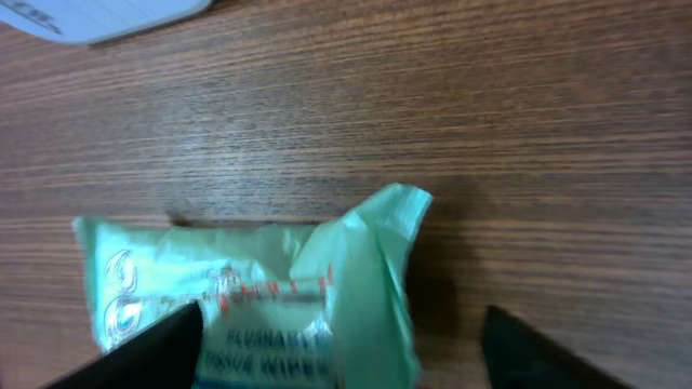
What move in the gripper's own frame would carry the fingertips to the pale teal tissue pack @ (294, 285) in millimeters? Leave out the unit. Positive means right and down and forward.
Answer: -12, -12, +0
